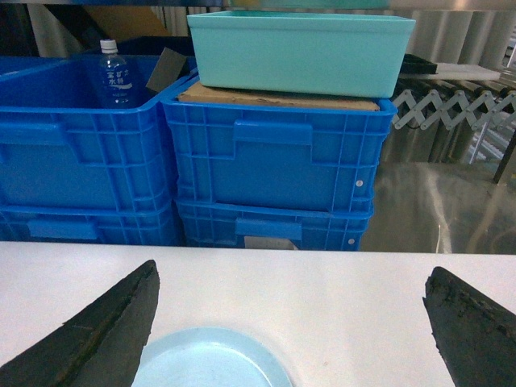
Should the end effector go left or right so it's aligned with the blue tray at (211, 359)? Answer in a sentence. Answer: It's left for the blue tray at (211, 359).
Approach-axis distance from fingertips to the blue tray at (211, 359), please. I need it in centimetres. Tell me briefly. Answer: Around 13.1 centimeters forward.
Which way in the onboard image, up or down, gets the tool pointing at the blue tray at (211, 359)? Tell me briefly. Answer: In the picture, down.
